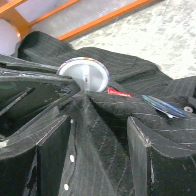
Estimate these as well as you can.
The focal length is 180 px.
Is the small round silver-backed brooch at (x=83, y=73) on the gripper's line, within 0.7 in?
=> no
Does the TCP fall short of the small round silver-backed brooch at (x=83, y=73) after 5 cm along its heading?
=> no
